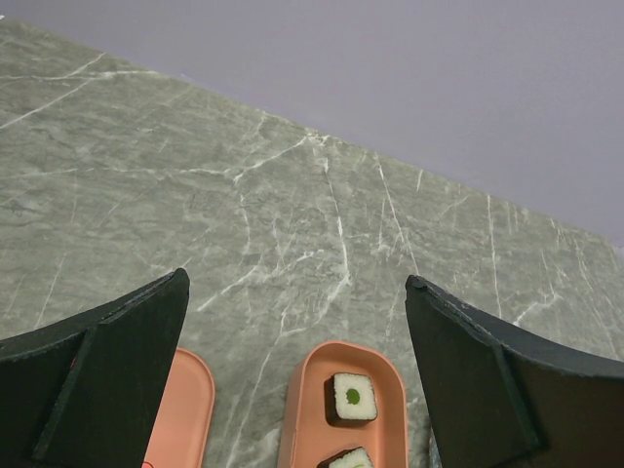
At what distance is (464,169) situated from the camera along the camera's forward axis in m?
0.664

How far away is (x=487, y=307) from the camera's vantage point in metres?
0.523

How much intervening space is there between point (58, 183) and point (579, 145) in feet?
2.429

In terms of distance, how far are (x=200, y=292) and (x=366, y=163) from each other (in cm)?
34.7

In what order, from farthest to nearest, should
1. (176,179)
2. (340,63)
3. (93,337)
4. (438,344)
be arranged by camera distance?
(340,63) → (176,179) → (438,344) → (93,337)

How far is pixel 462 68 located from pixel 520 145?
0.614ft

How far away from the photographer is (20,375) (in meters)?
0.064

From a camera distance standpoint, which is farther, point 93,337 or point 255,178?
point 255,178

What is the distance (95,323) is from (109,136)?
1.333 feet

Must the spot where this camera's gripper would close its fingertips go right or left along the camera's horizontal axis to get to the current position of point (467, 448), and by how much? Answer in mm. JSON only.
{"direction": "right", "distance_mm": 43}

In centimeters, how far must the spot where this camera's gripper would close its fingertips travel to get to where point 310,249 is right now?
30.7

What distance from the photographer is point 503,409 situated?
0.074 m

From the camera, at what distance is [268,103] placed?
0.570 metres

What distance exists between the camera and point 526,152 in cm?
63.4

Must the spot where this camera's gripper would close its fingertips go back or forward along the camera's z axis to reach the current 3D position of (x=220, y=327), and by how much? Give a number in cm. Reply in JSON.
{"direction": "forward", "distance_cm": 20.9}

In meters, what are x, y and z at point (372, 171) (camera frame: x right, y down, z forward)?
(0.098, -0.102, 0.598)

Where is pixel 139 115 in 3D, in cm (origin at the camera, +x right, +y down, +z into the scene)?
(-21.1, -15.0, 46.9)

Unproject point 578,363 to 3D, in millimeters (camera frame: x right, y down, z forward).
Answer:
(47, 22, 67)

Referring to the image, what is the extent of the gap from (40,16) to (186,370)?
48.7 cm

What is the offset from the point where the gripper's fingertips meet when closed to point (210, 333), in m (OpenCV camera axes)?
(-0.086, 0.072, 0.201)

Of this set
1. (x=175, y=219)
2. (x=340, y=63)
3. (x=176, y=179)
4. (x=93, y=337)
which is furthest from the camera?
(x=340, y=63)

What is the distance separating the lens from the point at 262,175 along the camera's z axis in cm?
49.4

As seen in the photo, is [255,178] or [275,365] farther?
[255,178]

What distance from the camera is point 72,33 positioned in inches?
19.42

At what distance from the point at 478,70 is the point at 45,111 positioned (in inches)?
21.48

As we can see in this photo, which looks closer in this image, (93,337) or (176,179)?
(93,337)

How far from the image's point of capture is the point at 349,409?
33.2cm
